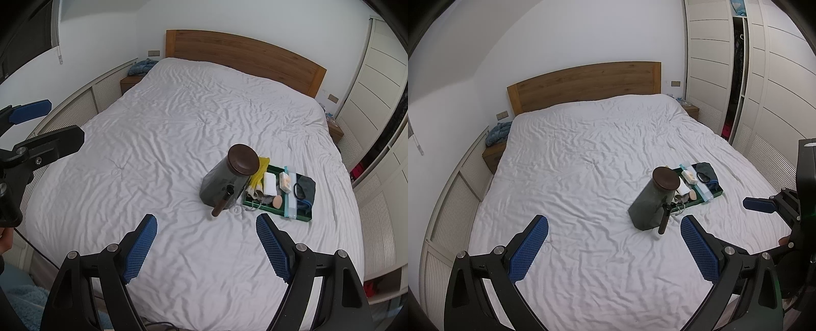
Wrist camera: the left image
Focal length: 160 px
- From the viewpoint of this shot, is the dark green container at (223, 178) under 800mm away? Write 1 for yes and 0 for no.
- 1
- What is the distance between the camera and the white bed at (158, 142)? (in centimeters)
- 66.6cm
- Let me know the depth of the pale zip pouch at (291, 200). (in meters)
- 0.523m
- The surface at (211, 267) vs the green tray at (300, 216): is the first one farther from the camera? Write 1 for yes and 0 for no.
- 0
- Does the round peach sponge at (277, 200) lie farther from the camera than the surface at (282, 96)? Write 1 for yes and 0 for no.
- 0
